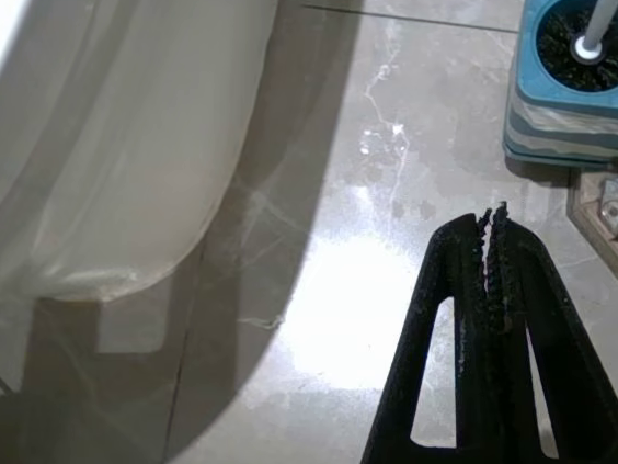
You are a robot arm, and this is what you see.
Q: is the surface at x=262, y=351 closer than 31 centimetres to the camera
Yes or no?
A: No.
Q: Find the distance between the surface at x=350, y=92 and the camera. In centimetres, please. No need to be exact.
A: That's 70 centimetres.
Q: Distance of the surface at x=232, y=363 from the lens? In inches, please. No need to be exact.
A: Maybe 26 inches.
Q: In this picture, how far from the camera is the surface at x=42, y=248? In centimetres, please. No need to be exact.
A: Approximately 44 centimetres.
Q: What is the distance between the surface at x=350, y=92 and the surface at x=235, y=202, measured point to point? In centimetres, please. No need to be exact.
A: I get 15 centimetres.
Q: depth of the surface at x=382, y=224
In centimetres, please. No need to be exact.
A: It's about 66 centimetres away.
